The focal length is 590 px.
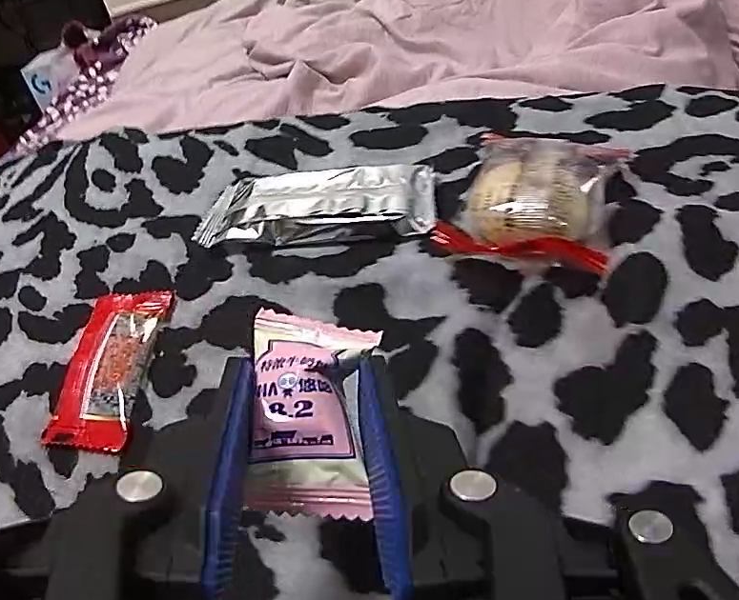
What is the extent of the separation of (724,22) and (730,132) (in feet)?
1.53

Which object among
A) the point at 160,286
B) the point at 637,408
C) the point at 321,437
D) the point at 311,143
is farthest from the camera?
the point at 311,143

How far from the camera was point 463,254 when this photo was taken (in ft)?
0.65

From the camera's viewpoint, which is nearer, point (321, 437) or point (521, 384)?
point (321, 437)

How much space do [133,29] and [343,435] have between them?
1.39 meters

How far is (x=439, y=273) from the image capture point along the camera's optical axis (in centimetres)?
19.6

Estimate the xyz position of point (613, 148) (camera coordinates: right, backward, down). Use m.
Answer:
(0.105, -0.229, -0.061)

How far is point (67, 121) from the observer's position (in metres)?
1.03

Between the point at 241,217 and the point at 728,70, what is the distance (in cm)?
56.3

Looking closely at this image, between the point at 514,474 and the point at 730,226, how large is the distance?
11.9 centimetres

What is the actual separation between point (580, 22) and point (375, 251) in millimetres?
482

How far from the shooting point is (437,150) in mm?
248

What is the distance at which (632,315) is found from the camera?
17.0cm

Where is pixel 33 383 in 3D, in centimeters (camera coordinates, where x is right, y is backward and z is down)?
(-12.8, -20.0, 3.6)

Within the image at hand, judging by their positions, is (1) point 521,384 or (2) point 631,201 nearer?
(1) point 521,384

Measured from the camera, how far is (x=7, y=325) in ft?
0.73

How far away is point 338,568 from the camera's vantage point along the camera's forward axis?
138 mm

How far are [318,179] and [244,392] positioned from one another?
0.14 metres

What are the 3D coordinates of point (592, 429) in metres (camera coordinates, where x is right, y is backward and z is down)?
(0.061, -0.150, 0.036)

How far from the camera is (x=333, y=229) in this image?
0.714ft

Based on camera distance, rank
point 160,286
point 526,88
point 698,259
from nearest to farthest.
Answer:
1. point 698,259
2. point 160,286
3. point 526,88

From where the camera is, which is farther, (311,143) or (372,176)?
(311,143)

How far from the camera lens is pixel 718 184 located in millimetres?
198
